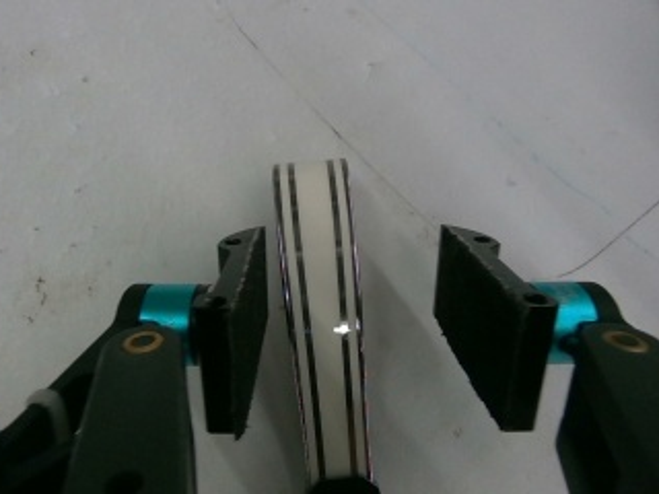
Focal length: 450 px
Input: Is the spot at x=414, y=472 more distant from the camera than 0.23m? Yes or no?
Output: No
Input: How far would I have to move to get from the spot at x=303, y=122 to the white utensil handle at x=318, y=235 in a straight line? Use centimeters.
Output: Around 5cm
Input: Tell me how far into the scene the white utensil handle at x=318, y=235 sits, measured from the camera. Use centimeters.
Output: Around 10cm
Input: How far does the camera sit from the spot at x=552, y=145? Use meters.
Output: Around 0.13m
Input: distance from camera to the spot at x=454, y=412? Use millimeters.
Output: Around 109mm
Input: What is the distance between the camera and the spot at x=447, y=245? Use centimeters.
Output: Around 9cm
